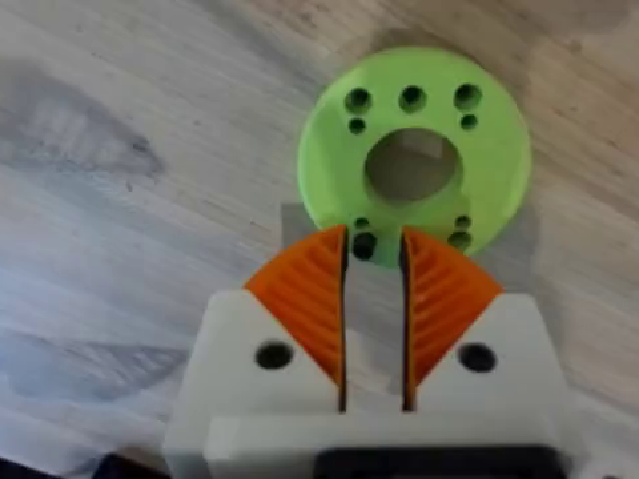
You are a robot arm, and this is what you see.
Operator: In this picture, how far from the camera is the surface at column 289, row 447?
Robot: 10.2 centimeters
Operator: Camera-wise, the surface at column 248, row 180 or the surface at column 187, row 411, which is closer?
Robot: the surface at column 187, row 411
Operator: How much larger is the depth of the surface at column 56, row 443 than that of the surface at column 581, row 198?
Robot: 11.3 centimeters
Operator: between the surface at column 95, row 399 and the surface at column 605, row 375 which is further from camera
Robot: the surface at column 95, row 399
